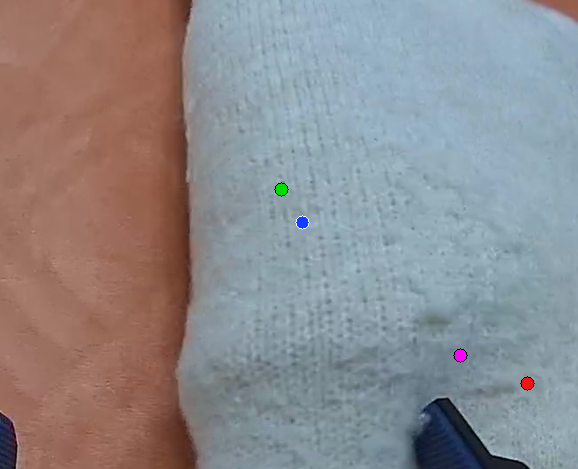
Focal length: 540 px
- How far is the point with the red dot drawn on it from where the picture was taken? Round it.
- about 6 inches
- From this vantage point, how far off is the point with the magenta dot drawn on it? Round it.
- about 5 inches
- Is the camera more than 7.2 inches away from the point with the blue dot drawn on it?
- no
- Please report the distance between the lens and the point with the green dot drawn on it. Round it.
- about 5 inches
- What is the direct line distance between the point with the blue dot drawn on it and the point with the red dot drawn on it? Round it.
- about 3 inches
